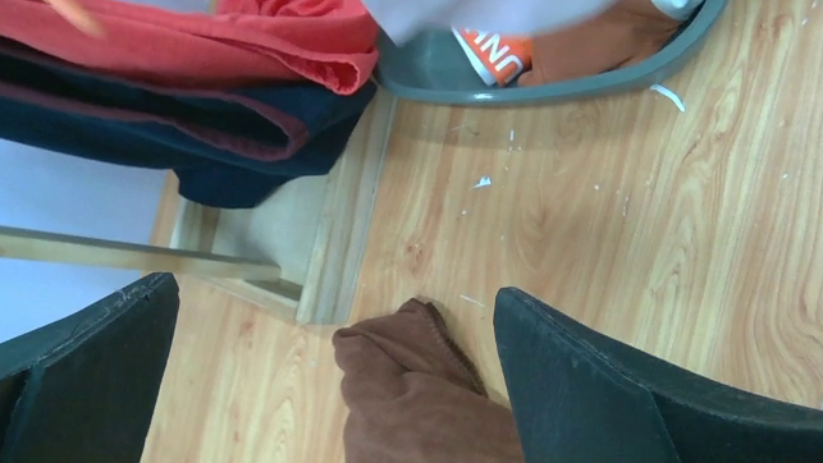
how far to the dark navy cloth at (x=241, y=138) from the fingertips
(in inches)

8.5 inches

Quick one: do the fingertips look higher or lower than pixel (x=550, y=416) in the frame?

higher

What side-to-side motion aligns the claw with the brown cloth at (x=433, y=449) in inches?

2.6 inches to the right

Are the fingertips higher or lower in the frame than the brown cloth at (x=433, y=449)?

higher

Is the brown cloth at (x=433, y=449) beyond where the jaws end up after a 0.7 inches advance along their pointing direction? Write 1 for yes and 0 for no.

1

